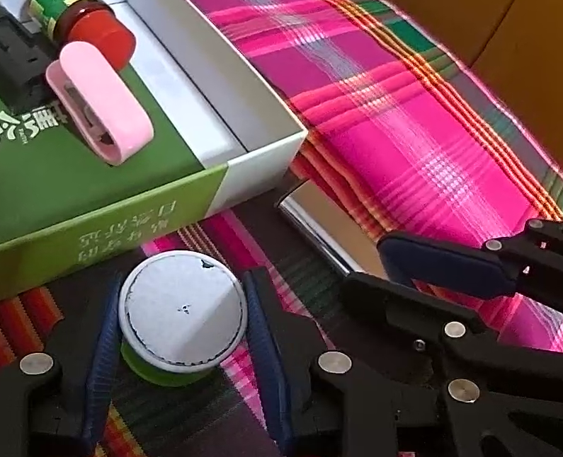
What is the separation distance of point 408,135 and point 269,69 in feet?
0.285

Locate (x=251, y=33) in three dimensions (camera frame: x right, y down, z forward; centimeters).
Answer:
(-1.4, -11.2, 23.5)

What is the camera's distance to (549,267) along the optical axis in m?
0.146

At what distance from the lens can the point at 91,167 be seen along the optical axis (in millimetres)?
155

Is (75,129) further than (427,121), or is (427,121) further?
(427,121)

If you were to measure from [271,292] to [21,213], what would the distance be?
0.095 m

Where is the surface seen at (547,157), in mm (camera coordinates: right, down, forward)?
(215, -46, 298)

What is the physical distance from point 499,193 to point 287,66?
14.9cm

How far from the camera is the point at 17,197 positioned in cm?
13.6

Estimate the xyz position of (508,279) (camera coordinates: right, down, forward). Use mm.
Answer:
(89, 22, 152)

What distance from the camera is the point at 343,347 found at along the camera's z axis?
0.159 metres

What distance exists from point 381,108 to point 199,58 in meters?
0.111

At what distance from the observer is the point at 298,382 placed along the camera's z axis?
0.268ft

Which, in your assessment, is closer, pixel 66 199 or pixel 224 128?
pixel 66 199

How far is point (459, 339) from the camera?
126 millimetres

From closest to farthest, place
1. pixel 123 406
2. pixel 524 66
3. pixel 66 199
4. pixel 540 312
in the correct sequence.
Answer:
pixel 123 406, pixel 66 199, pixel 540 312, pixel 524 66

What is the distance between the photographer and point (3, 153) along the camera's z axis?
142 mm

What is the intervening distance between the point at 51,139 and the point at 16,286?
0.067 meters

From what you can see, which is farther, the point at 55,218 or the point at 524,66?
the point at 524,66

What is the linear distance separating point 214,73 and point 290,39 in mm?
87

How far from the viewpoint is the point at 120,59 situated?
17.1 cm

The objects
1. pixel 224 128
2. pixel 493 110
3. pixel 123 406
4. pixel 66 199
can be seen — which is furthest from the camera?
pixel 493 110

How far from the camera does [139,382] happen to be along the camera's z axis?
126mm
